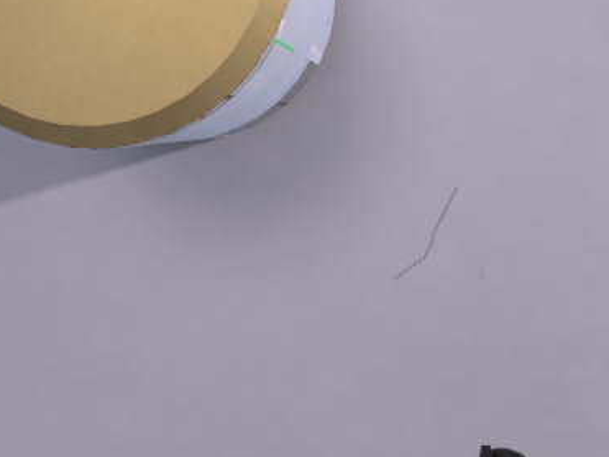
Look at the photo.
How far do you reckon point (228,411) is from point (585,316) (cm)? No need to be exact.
10 cm

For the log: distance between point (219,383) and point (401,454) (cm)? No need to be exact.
5 cm

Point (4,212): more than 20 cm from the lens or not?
Yes

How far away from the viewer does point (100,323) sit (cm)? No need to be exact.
31 cm

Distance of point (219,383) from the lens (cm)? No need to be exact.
31 cm

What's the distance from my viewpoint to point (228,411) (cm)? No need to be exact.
31 cm

